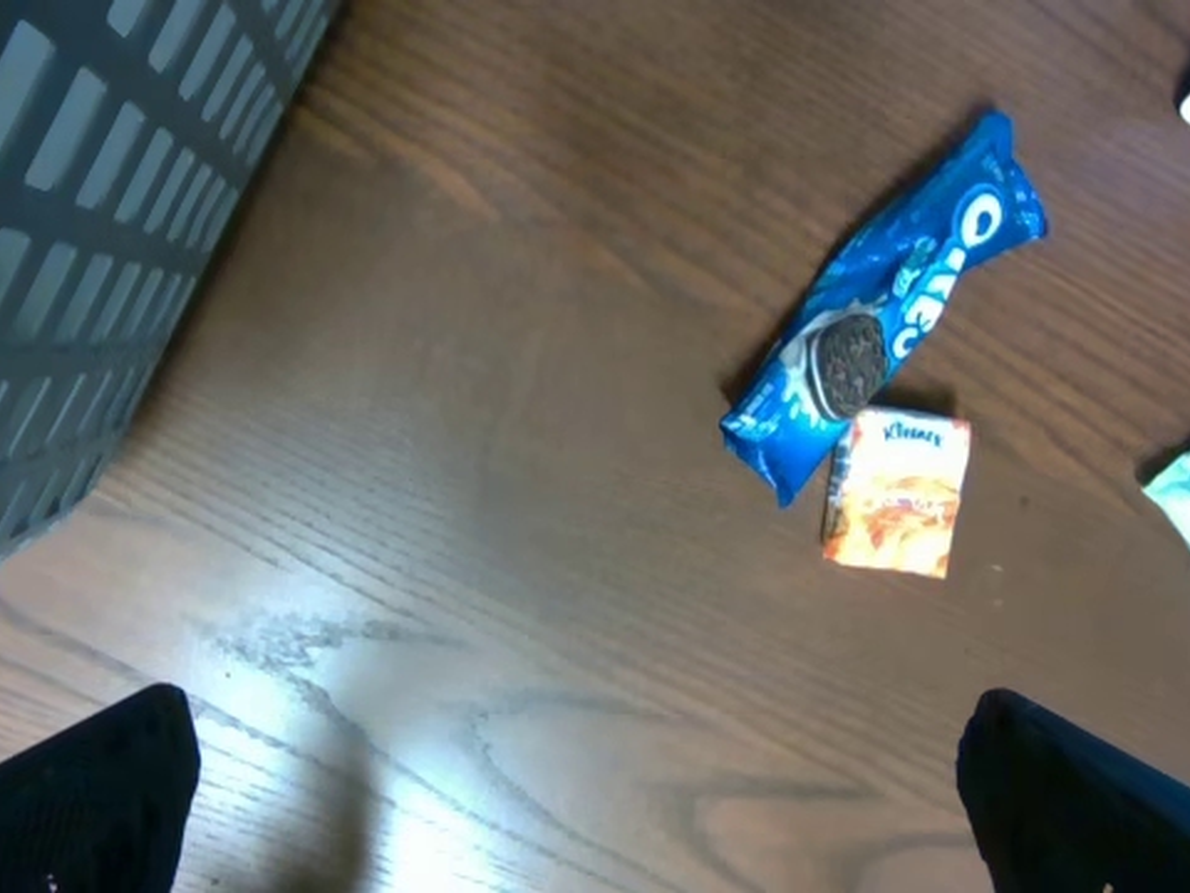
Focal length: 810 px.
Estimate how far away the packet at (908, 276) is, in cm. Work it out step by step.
True size: about 17.6 cm
Opposite edges: (739, 457), (1014, 165)
Apparent size = sqrt((1014 - 739)^2 + (457 - 165)^2) = 401 px
Depth = focal length * true size / apparent size = 810 * 17.6 / 401 = 35.6 cm
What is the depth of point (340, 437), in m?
0.358
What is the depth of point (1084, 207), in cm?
38.9
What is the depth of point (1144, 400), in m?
0.402
